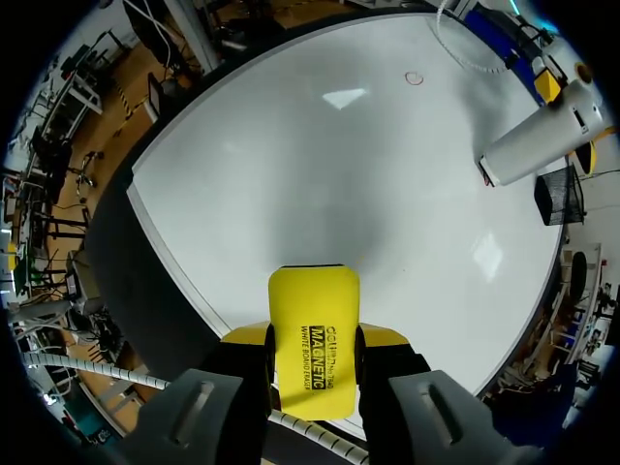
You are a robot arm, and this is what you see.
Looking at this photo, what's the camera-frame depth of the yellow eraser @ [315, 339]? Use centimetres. Maybe 9.0 cm.
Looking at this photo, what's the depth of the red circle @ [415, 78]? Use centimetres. Maybe 18.8 cm.
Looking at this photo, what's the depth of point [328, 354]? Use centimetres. Maybe 8.9 cm.
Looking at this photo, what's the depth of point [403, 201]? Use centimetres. Maybe 18.0 cm.
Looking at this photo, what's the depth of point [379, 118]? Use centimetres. Maybe 18.3 cm.
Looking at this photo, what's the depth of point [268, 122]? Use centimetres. Maybe 18.1 cm.
